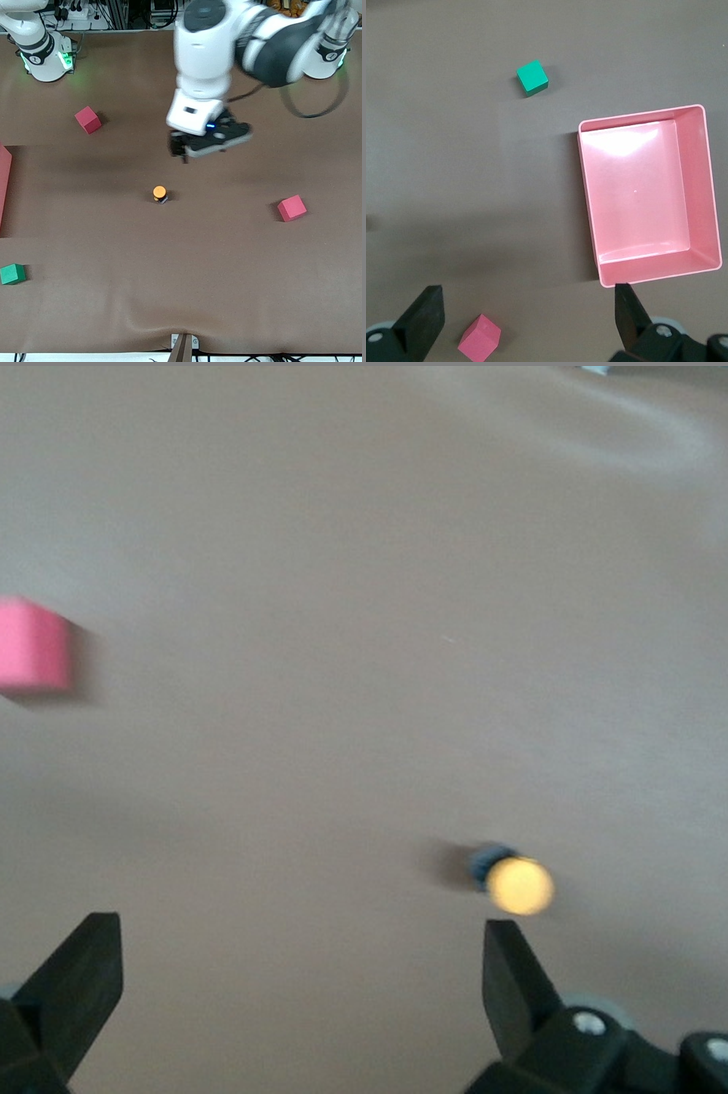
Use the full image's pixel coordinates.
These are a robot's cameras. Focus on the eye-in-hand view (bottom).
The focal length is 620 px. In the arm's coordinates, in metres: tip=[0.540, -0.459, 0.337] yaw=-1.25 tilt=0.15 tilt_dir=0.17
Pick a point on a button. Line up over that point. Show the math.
Button: at (517, 884)
Where the gripper would land: (321, 818)
Error right in the picture ≈ 0.137 m
Error up in the picture ≈ -0.041 m
Picture right, in the arm's axes = (cos(yaw), sin(yaw)) = (cos(-1.25), sin(-1.25)) = (0.315, -0.949)
Picture up, in the arm's axes = (-sin(yaw), cos(yaw)) = (0.949, 0.315)
Move = error right * picture right + error up * picture up = 0.137 * (0.315, -0.949) + (-0.041) * (0.949, 0.315) = (0.004, -0.143) m
Target = tip + move = (0.540, -0.459) + (0.004, -0.143) = (0.544, -0.602) m
Length of the move = sqrt(0.004^2 + (-0.143)^2) = 0.143 m
Lined up before moving (within 0.02 m)? 0.143 >= 0.02, so no
